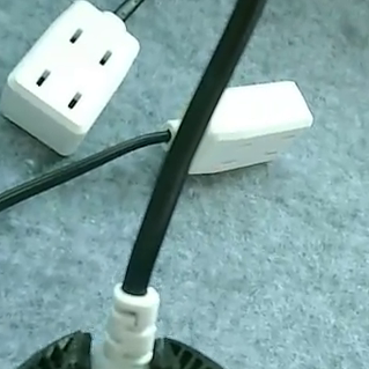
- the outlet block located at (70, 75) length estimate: 5.0 cm
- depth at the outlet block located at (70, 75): 16.7 cm
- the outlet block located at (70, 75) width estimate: 2.8 cm
